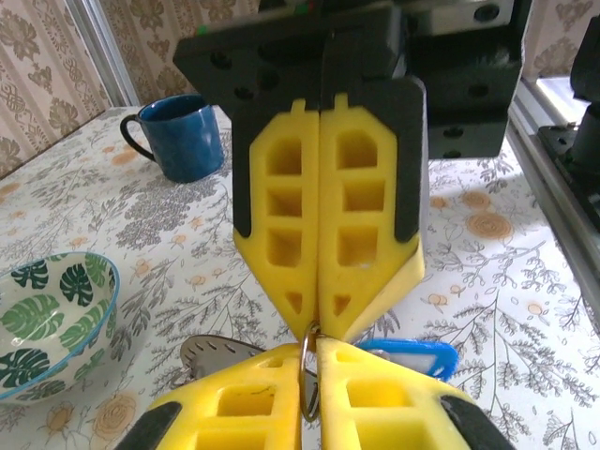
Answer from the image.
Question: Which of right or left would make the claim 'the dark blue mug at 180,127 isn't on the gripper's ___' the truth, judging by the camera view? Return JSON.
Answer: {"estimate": "right"}

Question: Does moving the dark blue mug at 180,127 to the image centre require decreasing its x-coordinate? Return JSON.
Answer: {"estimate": "no"}

